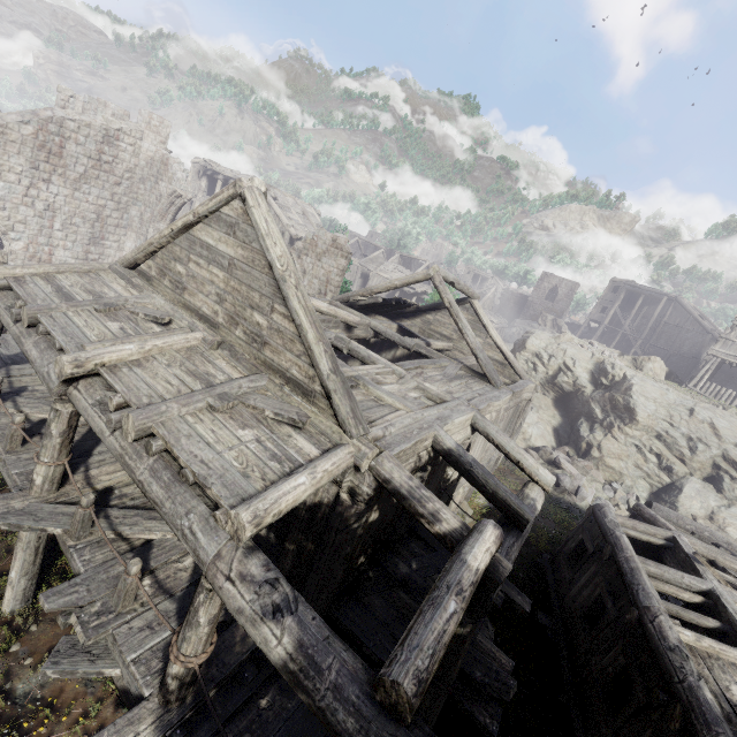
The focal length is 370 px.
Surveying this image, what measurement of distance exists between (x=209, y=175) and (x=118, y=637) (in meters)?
37.0

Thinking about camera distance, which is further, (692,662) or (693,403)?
(693,403)

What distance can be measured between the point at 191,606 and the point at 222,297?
5.50m

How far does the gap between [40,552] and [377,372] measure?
305 inches

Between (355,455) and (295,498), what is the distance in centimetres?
127

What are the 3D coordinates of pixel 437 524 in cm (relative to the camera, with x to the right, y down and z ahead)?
(98, 224, 528)

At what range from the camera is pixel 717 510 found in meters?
17.8

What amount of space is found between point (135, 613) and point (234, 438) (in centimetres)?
290

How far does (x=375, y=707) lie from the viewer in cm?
332

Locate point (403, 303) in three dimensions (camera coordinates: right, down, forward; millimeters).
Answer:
(1784, -3305, 18719)

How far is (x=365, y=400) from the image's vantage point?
8195 mm

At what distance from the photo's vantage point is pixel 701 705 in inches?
231

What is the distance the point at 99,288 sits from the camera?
8648 mm

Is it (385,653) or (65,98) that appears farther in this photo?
(65,98)

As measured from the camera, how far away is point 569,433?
2345 cm

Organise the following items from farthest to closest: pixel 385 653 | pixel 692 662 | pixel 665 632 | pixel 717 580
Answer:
1. pixel 717 580
2. pixel 665 632
3. pixel 692 662
4. pixel 385 653

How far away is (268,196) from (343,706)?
35980mm

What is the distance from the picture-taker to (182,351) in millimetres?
7180

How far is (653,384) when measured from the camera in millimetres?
22297

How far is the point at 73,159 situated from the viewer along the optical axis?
19812mm

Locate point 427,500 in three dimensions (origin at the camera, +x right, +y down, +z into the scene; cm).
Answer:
(88, 195, 546)

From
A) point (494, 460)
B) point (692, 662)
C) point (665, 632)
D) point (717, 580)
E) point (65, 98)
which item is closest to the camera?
point (692, 662)

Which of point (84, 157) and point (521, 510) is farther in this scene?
point (84, 157)
